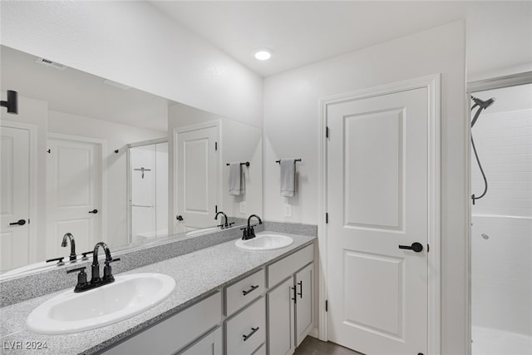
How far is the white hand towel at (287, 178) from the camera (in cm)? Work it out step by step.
Opposite edges: (287, 159), (287, 197)
True size ≈ 36.0 cm
Apparent size = 197 − 159 = 38 px
Focal length ≈ 250 px
Distance from the camera = focal length × true size / apparent size = 250 × 36.0 / 38 = 236.8 cm
